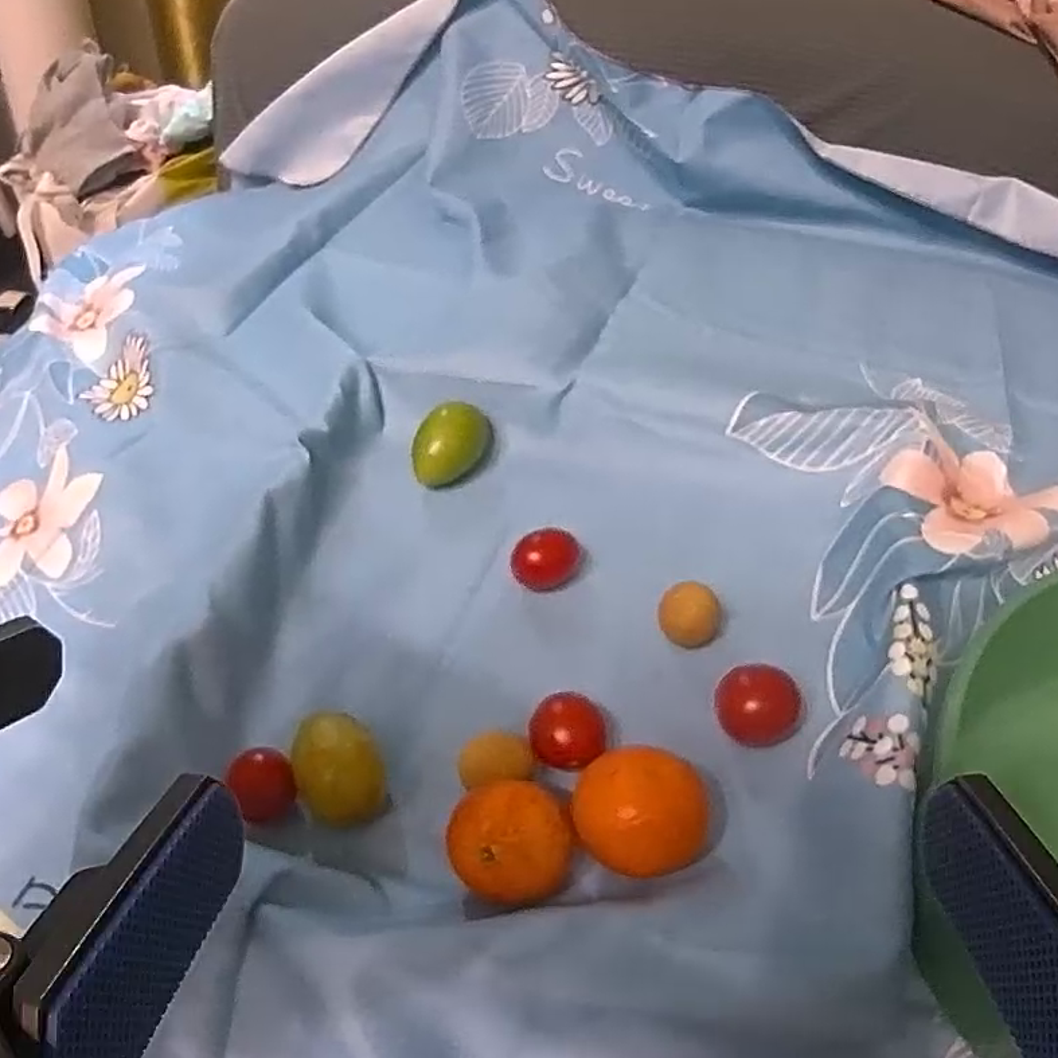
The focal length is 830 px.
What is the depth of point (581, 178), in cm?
60.1
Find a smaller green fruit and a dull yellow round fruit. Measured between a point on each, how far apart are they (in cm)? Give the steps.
Smaller green fruit: pixel (451, 441), depth ≈ 38.5 cm
Dull yellow round fruit: pixel (690, 612), depth ≈ 32.6 cm
Gap in the image plane ≈ 12.9 cm
Depth gap = 38.5 - 32.6 = 5.9 cm
Distance = √(gap in the image plane² + depth gap²) = √(12.9² + 5.9²) = 14.2 cm
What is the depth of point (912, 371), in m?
0.453
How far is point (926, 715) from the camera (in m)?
0.274
